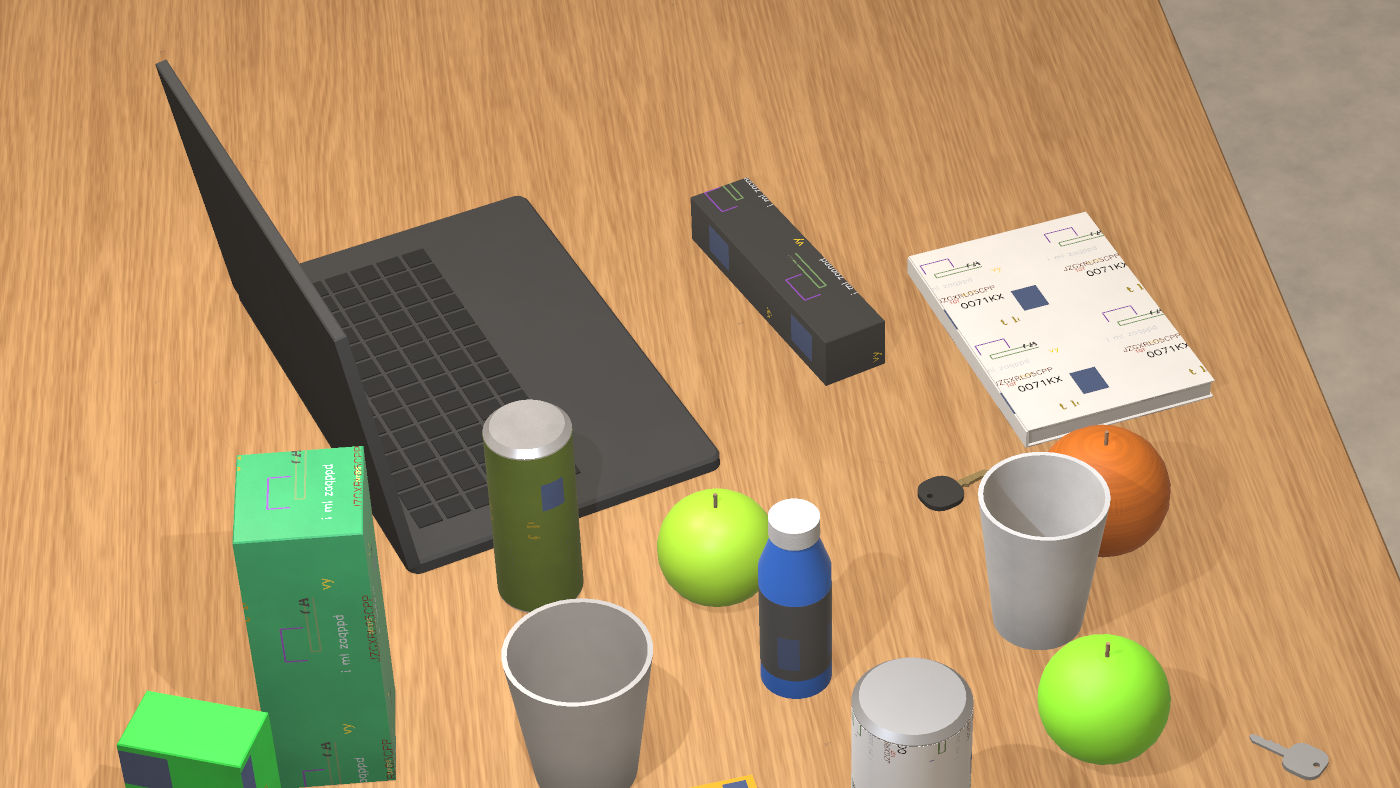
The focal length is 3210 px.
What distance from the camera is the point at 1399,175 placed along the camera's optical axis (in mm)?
3752

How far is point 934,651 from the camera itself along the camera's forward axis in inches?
75.89

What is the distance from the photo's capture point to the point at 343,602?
5.791 ft

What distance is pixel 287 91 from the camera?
2.394 metres

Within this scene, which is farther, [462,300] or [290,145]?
[290,145]

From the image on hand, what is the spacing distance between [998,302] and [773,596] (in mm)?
386

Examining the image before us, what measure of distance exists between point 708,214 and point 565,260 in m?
0.104

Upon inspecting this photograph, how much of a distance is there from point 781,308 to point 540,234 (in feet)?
0.647

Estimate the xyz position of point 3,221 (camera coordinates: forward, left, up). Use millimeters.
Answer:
(2282, 496, 123)

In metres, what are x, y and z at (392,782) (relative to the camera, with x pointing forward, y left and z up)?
(1.860, 0.178, -0.225)

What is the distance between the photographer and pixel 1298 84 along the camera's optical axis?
3.897m

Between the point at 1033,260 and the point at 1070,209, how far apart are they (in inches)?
3.28

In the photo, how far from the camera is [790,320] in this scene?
2133 mm

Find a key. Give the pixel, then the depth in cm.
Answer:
(1297,757), 184.9 cm

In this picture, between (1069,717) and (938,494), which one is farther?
(938,494)

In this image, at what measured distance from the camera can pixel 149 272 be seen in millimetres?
2232

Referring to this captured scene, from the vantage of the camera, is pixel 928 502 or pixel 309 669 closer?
pixel 309 669

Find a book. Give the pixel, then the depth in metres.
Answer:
(1058, 328), 2.133 metres

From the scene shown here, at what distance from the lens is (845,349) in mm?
2105
